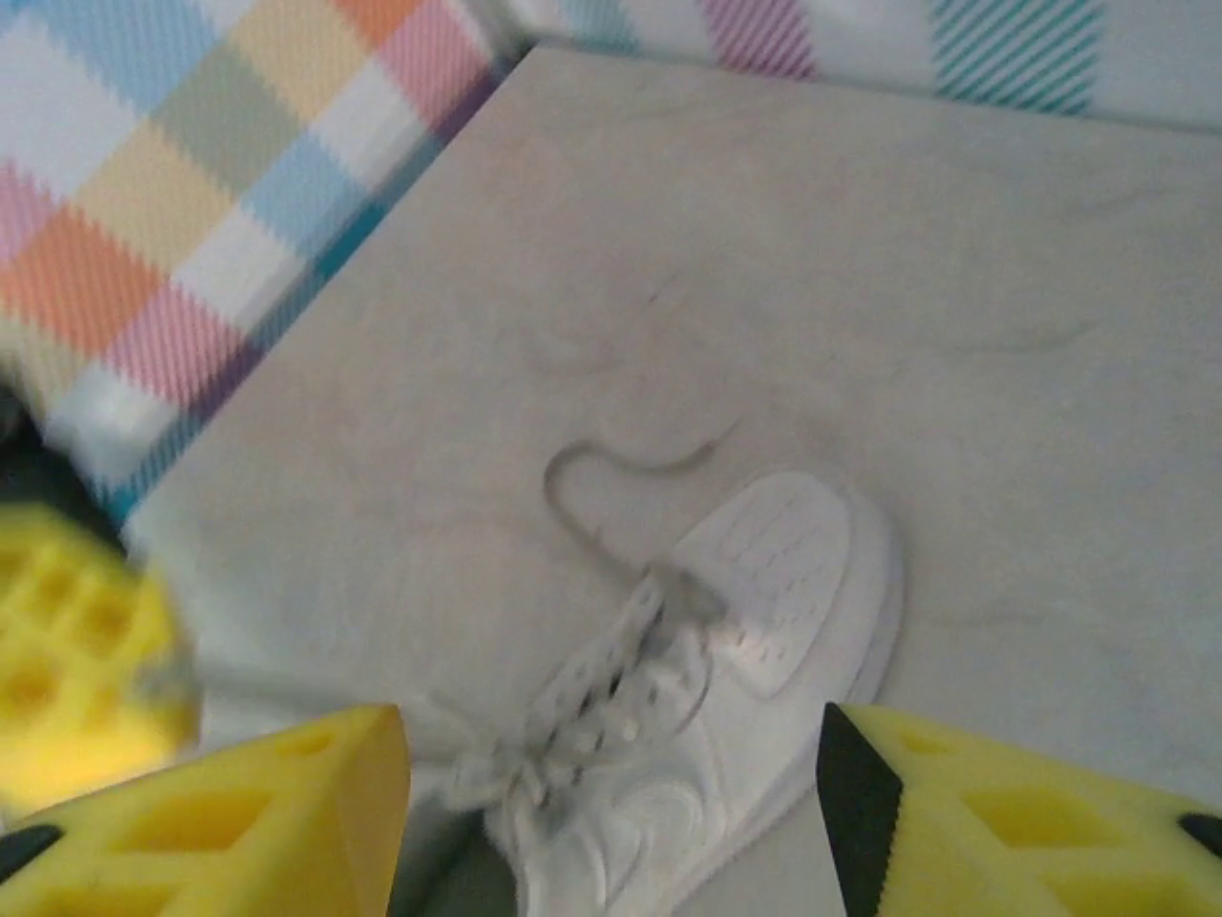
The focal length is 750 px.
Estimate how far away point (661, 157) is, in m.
0.530
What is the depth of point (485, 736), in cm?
37.8
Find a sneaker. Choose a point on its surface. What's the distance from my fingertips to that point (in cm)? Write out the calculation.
Where the fingertips would meet: at (614, 744), depth ≈ 9.3 cm
Sneaker: at (663, 749), depth ≈ 26.3 cm
Forward = object depth - fingertip depth = 26.3 - 9.3 = 17.0 cm
Right of the fingertips ≈ 2.0 cm
Down from the fingertips ≈ 6.6 cm
Distance = √(forward² + right² + down²) = √(17.0² + 2.0² + 6.6²) = 18.3 cm
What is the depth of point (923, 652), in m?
0.308
